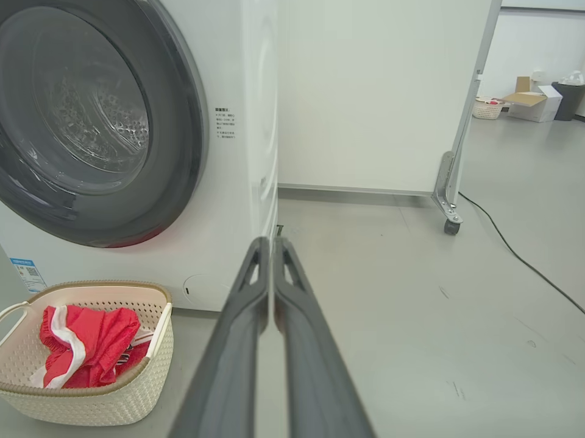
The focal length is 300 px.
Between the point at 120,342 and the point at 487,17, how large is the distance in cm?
97.6

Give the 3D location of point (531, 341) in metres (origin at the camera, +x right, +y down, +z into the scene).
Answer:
(0.447, 0.231, 0.597)

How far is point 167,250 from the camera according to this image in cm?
49.9

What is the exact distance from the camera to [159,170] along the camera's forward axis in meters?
0.407

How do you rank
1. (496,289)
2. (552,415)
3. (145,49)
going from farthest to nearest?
1. (496,289)
2. (552,415)
3. (145,49)

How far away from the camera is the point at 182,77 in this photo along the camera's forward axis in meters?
0.338

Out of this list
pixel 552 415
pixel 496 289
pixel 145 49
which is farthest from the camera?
pixel 496 289

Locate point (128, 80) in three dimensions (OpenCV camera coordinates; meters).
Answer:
(-0.214, -0.182, 0.366)

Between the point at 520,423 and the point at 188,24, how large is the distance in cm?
71.5

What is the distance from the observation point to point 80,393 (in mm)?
326

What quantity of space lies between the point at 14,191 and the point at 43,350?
0.268 metres

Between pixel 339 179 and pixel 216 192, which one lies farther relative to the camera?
pixel 339 179

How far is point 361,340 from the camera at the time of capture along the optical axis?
1.932 ft

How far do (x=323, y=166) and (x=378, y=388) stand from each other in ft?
2.108

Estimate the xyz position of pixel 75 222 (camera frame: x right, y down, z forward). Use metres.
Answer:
(-0.358, 0.006, 0.455)

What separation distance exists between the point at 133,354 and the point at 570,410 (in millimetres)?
683

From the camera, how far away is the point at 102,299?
49.2cm

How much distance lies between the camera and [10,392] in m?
0.320

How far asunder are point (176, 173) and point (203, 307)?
29.0 cm

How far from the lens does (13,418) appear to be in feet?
1.290

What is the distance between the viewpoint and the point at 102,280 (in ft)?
1.717

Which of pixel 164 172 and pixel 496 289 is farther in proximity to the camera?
pixel 496 289

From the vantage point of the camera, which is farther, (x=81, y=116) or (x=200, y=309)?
(x=200, y=309)
